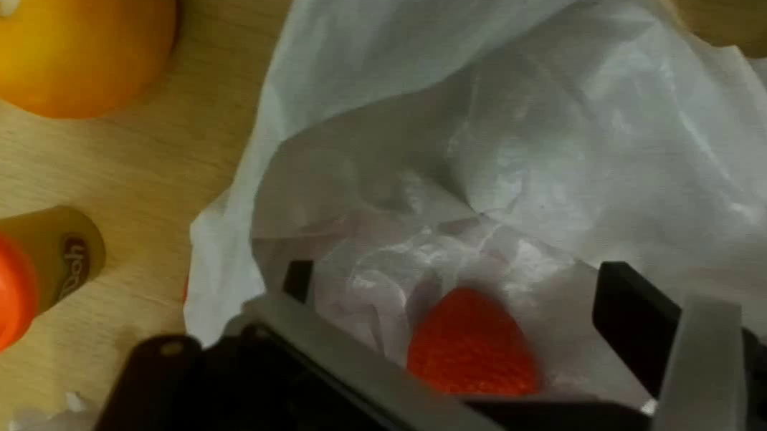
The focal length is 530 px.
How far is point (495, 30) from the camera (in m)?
0.131
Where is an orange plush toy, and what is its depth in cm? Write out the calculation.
Location: (472, 359)
Edges: (411, 339), (526, 343)
Span in the image = sqrt((526 - 411)^2 + (343 - 339)^2) = 115 px
True span: about 4.2 cm
Depth = focal length * true span / span in the image = 530 * 4.2 / 115 = 19.4 cm
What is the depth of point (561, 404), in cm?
9.4
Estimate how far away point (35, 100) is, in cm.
17.3
